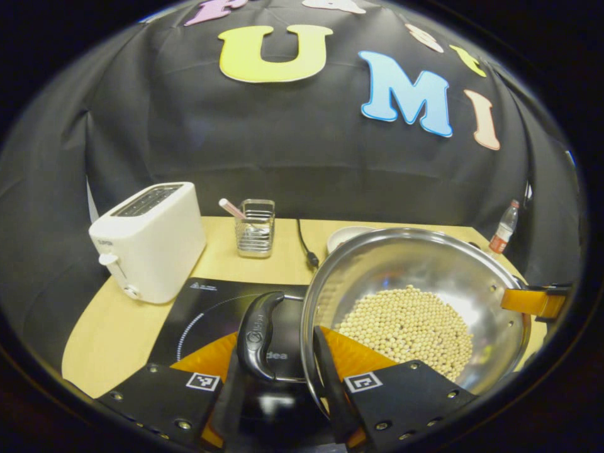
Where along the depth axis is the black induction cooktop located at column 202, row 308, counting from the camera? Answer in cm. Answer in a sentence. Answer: From where the picture was taken, the black induction cooktop located at column 202, row 308 is about 23.4 cm away.
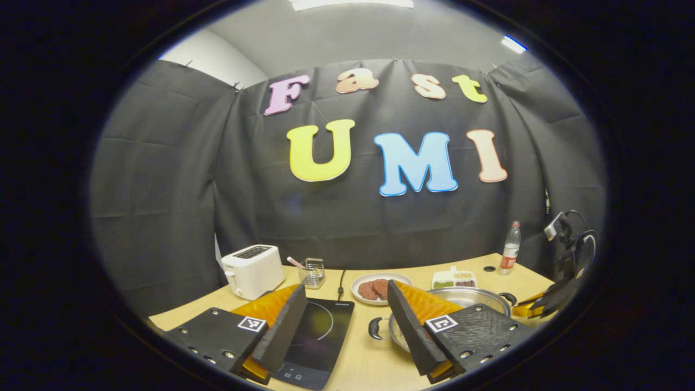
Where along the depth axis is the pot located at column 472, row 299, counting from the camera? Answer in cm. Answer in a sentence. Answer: From where the picture was taken, the pot located at column 472, row 299 is about 29.4 cm away.
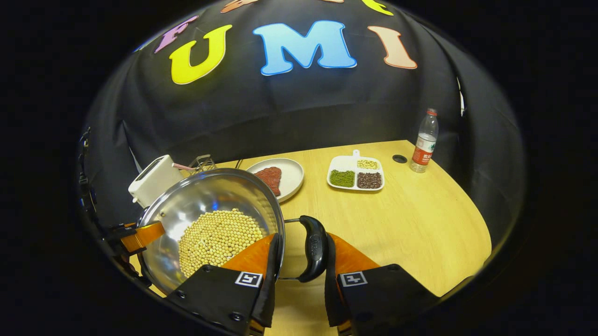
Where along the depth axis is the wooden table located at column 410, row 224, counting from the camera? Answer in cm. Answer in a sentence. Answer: From where the picture was taken, the wooden table located at column 410, row 224 is about 24.8 cm away.
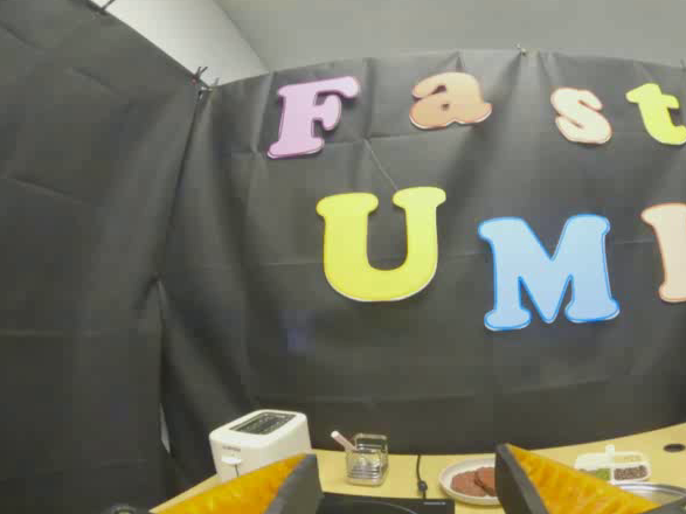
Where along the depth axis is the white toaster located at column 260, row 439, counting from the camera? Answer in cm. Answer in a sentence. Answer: From where the picture was taken, the white toaster located at column 260, row 439 is about 59.9 cm away.
